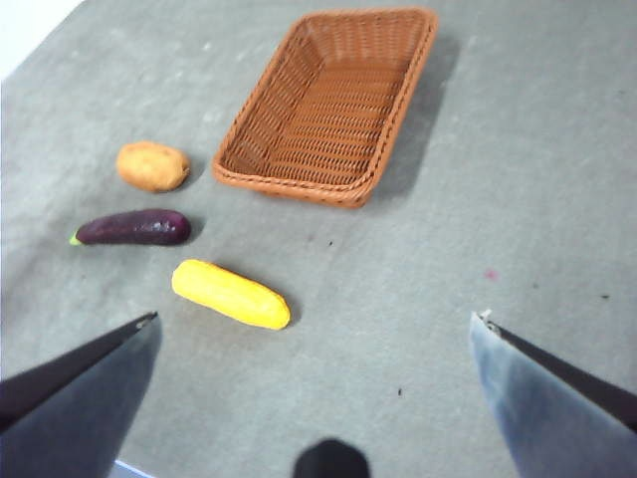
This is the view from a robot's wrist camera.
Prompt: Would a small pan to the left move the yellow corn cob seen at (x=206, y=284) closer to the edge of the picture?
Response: no

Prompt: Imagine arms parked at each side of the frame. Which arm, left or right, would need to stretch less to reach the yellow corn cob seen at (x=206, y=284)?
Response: left

